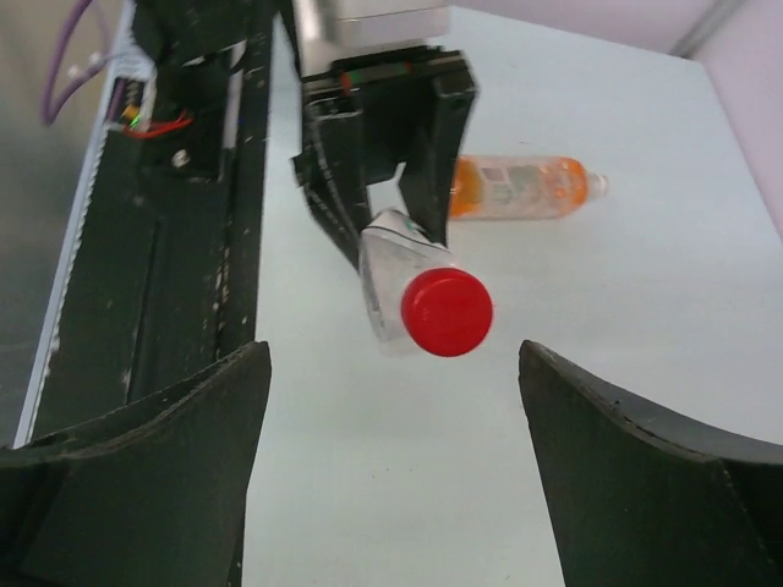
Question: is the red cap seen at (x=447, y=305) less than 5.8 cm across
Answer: yes

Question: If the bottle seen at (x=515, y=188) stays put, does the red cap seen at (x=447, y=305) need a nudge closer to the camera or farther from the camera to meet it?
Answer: farther

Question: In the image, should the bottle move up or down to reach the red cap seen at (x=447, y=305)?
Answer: down

